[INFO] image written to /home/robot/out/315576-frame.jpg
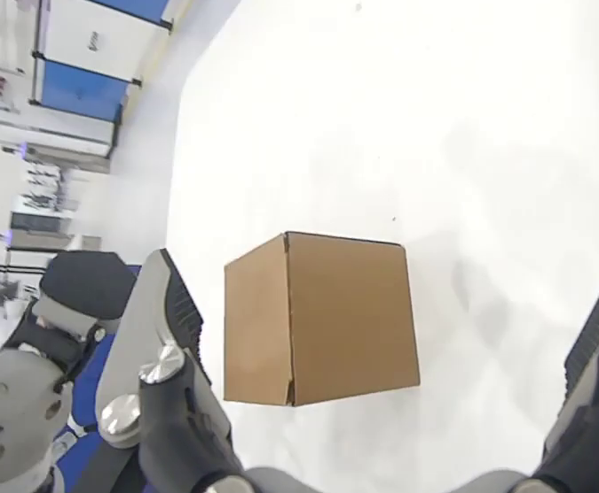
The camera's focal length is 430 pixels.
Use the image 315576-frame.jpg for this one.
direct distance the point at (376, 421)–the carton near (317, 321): 3.7 inches
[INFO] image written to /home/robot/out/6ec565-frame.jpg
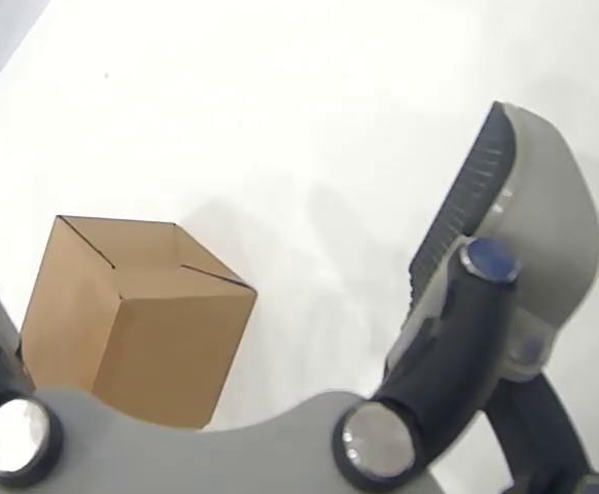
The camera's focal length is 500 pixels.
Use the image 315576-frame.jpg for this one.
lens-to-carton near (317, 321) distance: 8.3 inches
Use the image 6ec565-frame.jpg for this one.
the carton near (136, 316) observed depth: 8.9 inches
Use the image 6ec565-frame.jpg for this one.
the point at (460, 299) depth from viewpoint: 3.4 inches
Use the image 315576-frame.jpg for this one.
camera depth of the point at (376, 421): 10.2 inches
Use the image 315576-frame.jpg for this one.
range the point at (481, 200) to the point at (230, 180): 14.3 inches
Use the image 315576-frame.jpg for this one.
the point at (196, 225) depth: 24.3 inches
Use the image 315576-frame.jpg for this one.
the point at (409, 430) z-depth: 9.3 inches
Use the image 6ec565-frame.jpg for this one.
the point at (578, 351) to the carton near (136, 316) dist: 6.3 inches
